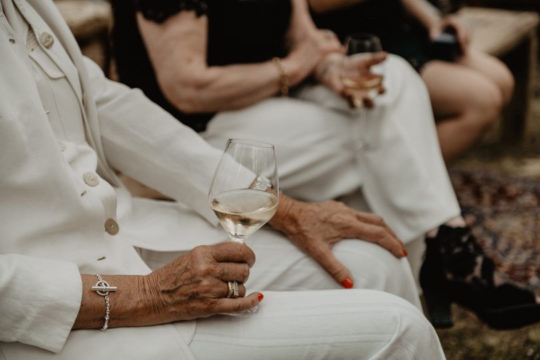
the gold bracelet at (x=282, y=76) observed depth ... 161 centimetres.
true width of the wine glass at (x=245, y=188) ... 8 centimetres.
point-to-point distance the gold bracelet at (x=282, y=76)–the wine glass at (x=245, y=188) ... 50 centimetres.
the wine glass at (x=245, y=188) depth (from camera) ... 114 centimetres.
